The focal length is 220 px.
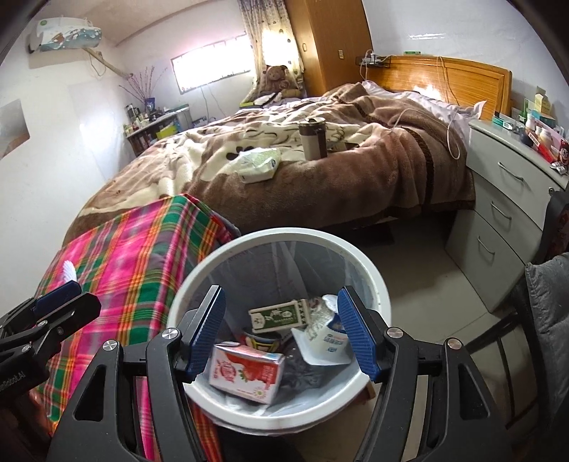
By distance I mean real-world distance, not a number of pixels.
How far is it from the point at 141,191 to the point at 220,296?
81.6 centimetres

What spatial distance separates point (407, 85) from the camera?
1018 mm

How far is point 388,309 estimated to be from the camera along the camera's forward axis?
174mm

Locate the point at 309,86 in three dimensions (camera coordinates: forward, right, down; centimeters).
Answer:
(195.9, 32.9, -162.3)

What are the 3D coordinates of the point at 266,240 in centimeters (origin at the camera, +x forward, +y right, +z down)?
(29.5, -1.7, 0.5)

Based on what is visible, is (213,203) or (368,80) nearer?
(213,203)

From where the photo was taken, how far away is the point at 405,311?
2.052 feet

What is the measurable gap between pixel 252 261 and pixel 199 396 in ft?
0.639

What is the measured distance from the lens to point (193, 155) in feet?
2.739

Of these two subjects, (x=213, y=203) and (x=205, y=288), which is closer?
(x=205, y=288)

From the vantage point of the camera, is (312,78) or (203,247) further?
(312,78)

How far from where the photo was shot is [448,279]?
658 millimetres

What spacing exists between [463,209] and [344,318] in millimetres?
799

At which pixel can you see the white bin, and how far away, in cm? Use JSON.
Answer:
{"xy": [376, 284], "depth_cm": 19.7}

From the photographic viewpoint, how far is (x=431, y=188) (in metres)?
0.558

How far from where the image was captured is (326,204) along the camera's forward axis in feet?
1.808

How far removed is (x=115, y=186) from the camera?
78.2 cm

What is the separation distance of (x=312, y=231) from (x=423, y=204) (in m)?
0.533
